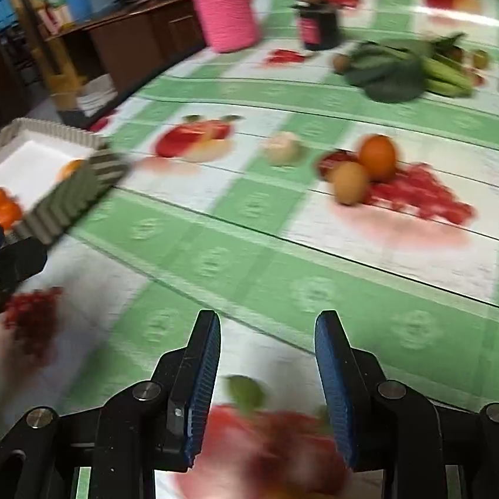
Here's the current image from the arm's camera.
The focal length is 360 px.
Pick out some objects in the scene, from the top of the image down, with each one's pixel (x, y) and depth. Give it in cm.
brown round fruit: [480, 58], 32.3 cm
brown round fruit: [341, 63], 35.1 cm
garlic bulb: [279, 149], 26.1 cm
orange fruit: [378, 153], 22.1 cm
brown round fruit: [350, 181], 21.7 cm

